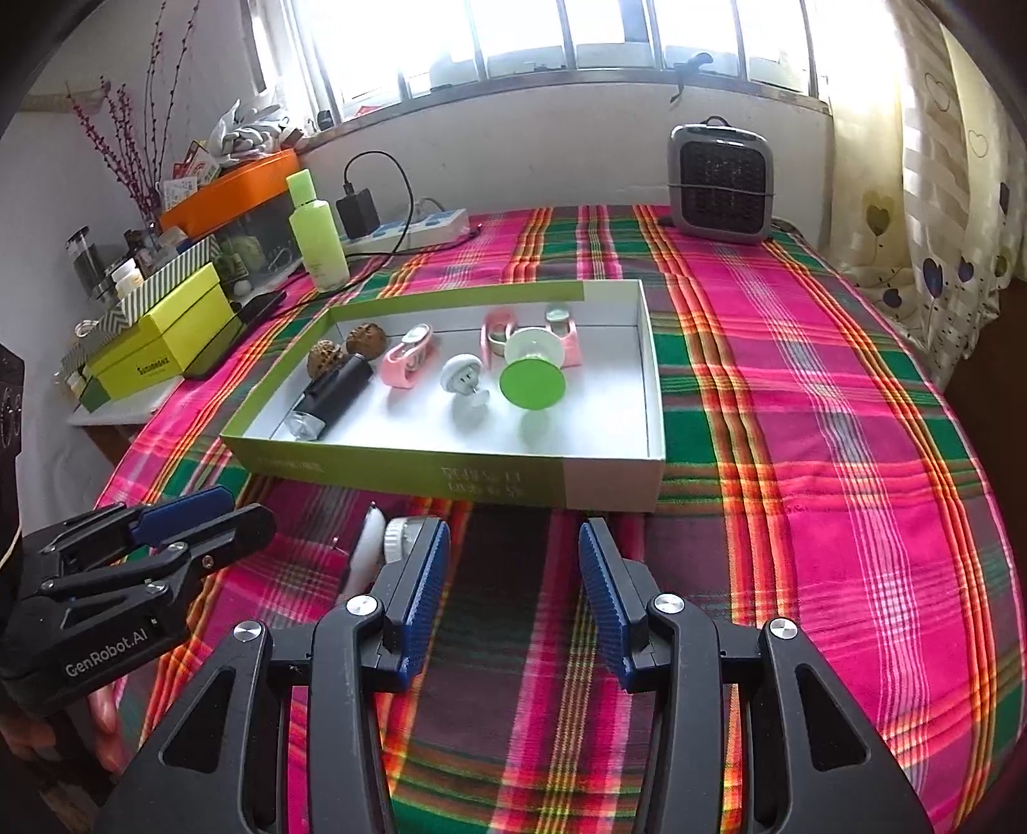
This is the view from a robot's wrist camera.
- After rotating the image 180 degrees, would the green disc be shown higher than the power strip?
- Yes.
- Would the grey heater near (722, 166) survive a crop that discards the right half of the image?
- No.
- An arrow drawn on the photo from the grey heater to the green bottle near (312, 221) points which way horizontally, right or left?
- Left.
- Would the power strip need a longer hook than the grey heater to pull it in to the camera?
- Yes.
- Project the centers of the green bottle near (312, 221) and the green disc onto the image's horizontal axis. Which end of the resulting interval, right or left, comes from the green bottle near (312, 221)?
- Left.
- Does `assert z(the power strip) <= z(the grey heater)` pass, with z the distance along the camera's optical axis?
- No.
